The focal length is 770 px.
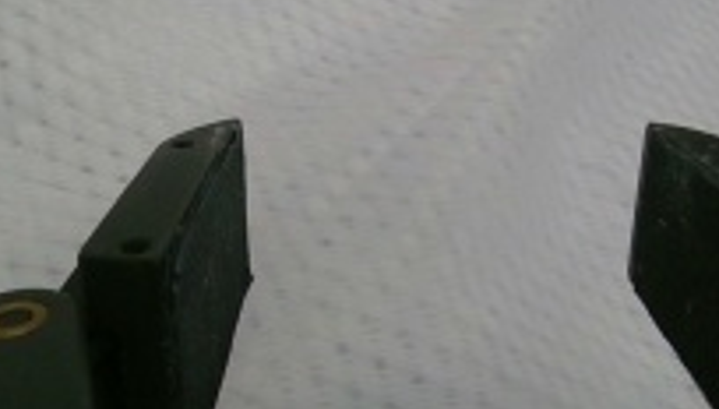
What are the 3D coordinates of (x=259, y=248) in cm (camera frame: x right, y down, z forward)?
(-2.0, 0.9, 15.5)

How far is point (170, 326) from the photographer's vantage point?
0.246 ft

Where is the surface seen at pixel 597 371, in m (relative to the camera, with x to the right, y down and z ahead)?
(0.053, 0.037, 0.173)

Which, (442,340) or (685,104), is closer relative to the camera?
(442,340)

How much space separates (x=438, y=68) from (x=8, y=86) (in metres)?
0.096

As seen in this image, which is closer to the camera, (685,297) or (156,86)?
(685,297)

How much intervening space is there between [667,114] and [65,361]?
0.187 meters

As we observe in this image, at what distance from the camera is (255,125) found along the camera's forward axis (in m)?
0.166

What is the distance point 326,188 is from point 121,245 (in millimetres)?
90

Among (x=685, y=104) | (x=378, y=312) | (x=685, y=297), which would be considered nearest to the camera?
(x=685, y=297)

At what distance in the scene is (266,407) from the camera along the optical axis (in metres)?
0.145

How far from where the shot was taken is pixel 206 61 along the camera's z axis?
6.62 inches

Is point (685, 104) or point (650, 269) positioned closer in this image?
point (650, 269)

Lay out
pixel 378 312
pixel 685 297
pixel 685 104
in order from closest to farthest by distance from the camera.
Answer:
1. pixel 685 297
2. pixel 378 312
3. pixel 685 104

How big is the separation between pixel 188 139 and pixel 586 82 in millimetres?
133

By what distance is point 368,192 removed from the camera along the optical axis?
166 mm

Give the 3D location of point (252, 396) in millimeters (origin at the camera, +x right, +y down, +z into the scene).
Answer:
(-20, 36, 145)

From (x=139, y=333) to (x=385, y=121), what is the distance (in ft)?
0.354

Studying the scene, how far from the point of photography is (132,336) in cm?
7.5

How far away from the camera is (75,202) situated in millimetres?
146

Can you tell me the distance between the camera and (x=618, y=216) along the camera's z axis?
0.624ft

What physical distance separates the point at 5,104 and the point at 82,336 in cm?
9.7

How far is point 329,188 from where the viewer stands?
0.164 m
